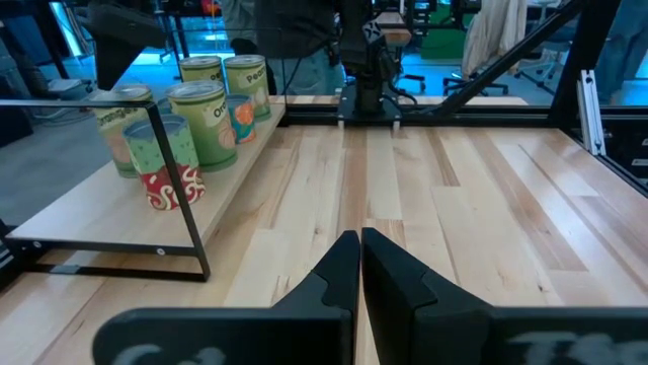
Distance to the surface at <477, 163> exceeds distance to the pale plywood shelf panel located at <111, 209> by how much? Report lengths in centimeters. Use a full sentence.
Compared with the pale plywood shelf panel located at <111, 209>, the surface at <477, 163> is farther from the lens by 16.2 cm.
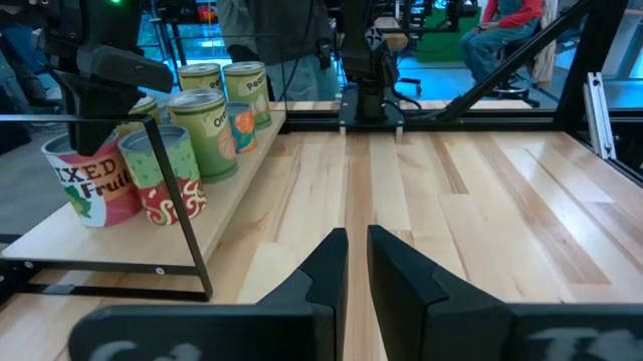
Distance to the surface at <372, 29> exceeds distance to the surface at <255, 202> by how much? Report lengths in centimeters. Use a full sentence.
Compared with the surface at <255, 202>, the surface at <372, 29> is farther from the lens by 11.4 cm.
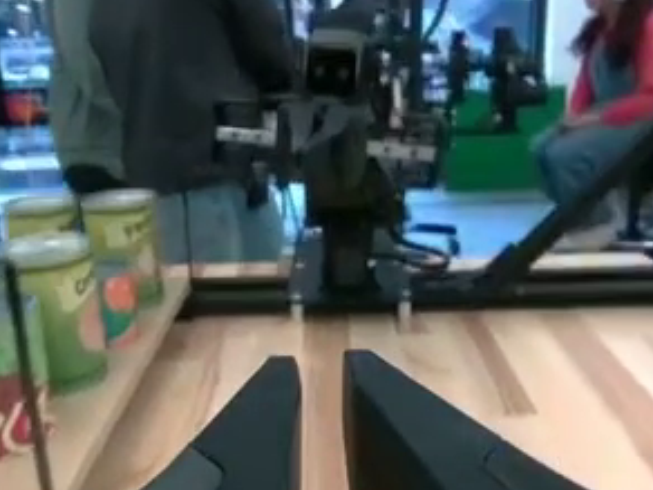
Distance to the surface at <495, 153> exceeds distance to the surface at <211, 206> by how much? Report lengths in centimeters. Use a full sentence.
Compared with the surface at <211, 206>, the surface at <495, 153> is farther from the lens by 255.3 cm.
